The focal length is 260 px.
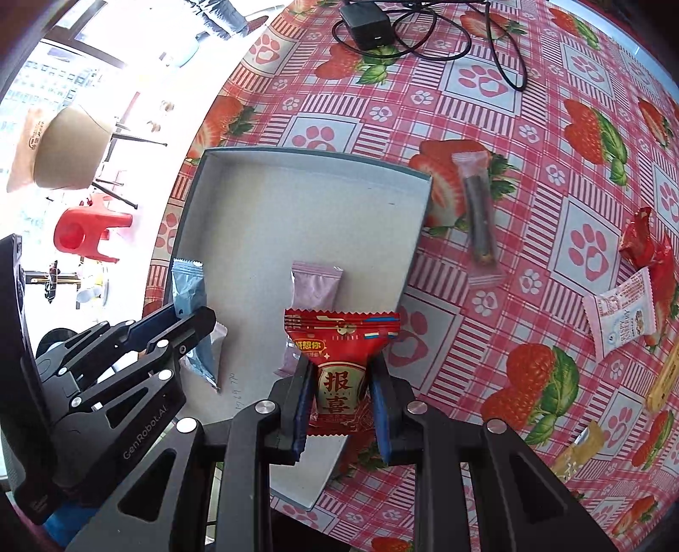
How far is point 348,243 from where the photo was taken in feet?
0.607

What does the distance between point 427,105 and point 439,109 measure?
0.034 ft

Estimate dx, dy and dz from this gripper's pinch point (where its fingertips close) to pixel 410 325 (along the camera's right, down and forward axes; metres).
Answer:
(0.049, -0.009, 0.045)

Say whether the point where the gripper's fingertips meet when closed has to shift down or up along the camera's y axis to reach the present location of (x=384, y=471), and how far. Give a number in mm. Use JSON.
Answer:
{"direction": "down", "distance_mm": 119}

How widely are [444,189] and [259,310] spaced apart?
0.174m

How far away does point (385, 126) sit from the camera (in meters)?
0.181

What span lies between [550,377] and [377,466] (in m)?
0.155

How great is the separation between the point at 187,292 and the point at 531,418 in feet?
0.877

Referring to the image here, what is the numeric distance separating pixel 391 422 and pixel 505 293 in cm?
13.6

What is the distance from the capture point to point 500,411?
150 millimetres

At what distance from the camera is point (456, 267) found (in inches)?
6.51

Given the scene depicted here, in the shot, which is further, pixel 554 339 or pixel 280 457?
pixel 554 339

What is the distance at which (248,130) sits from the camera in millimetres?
224

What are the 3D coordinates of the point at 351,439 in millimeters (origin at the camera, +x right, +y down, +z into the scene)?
(10, 124, 182)

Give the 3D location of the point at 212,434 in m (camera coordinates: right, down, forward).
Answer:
(-0.039, 0.045, 0.062)

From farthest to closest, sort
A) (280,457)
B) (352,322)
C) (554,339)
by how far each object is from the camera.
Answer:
1. (554,339)
2. (352,322)
3. (280,457)

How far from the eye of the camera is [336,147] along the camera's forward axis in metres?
0.194

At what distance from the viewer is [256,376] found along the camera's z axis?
209mm

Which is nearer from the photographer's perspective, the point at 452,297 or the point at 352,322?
the point at 352,322

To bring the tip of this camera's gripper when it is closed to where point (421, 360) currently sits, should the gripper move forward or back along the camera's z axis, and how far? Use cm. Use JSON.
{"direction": "forward", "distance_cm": 4.2}

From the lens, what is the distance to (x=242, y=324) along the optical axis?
214mm

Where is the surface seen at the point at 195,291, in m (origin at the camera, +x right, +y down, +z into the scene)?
(-0.092, 0.004, 0.148)

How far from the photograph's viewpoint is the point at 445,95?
162mm

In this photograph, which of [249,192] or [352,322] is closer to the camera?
[352,322]

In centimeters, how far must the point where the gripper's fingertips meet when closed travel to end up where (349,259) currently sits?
7.9

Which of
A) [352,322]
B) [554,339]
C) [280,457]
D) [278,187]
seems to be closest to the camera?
[280,457]

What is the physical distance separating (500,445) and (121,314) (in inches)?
64.98
